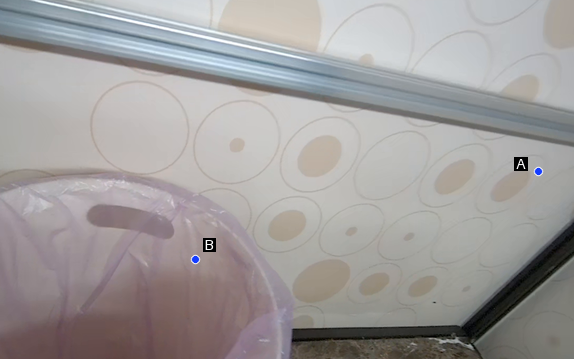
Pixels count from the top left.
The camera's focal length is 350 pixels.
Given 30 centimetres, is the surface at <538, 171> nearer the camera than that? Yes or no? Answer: No.
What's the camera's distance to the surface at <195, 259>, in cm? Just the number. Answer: 34.8
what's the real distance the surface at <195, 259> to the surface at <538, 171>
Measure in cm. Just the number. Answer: 54.8
